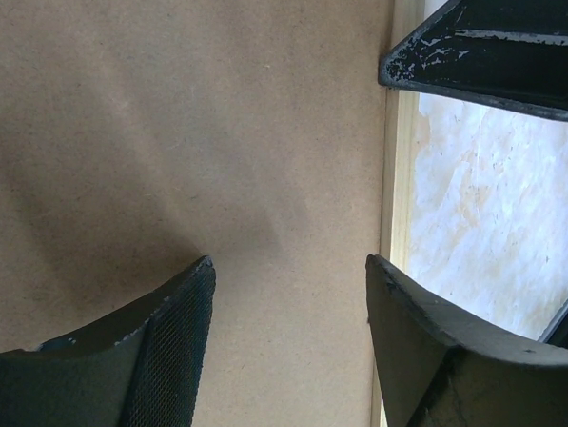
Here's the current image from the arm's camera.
How far away from the viewer does point (538, 58) sit? Give it in centimeters. No need to be exact. Write numbers in words.
Answer: Fourteen centimetres
How far away from the viewer does point (524, 228) sit? Give it in centimeters. No need to be exact. Write numbers in words.
Answer: Thirty-three centimetres
How far away from the viewer does point (523, 7) sit? Give it in centimeters. No need to be exact. Write numbers in words.
Answer: Fourteen centimetres
How far away from the viewer does point (411, 208) sit? Give it in centimeters. No need to be exact. Write numbers in words.
Answer: Twenty-three centimetres
How far away from the viewer does point (362, 7) sit? Give it in centimeters. No need to be exact. Write numbers in words.
Answer: Seventeen centimetres
How far away from the viewer does point (321, 327) sit? Give it in centimeters. No need to be exact. Write numbers in words.
Answer: Twenty centimetres
